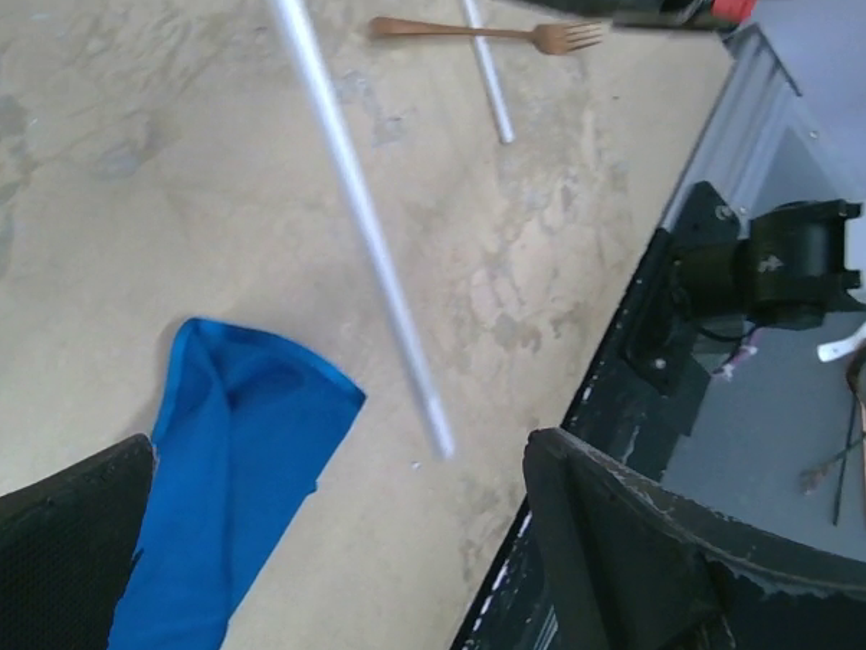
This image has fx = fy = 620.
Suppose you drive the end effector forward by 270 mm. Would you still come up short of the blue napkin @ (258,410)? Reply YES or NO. NO
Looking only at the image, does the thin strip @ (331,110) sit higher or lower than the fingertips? higher
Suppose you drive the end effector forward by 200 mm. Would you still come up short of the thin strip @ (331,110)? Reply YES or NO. YES
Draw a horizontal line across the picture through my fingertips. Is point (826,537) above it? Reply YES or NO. NO
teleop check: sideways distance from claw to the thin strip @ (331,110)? left 0.9 in
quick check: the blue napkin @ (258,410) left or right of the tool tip left
